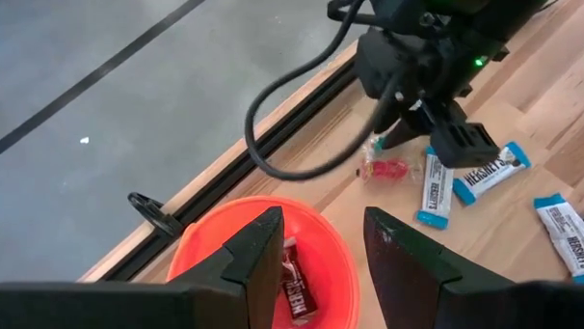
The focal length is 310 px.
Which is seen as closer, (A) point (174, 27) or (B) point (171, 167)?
(B) point (171, 167)

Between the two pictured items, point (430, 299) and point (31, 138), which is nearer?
point (430, 299)

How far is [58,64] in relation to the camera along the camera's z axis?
1687 millimetres

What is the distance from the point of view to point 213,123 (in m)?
1.432

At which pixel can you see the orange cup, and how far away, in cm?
[331, 262], 24.5 cm

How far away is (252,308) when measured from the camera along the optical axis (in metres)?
0.062

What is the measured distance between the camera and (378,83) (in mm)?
248

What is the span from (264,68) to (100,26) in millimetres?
1008

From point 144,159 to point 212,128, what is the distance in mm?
336

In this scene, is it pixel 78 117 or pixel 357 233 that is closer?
pixel 357 233

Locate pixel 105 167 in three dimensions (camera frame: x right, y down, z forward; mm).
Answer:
(-846, 13, 1427)

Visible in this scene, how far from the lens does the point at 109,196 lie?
1.375 m

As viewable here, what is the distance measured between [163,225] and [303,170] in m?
0.171

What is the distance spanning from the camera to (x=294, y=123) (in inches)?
15.63

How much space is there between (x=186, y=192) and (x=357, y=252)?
8.44 inches

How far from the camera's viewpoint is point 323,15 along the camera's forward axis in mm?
1568

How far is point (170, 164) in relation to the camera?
1388 millimetres

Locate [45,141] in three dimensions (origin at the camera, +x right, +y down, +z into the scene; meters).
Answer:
(-1.188, -0.111, 1.520)
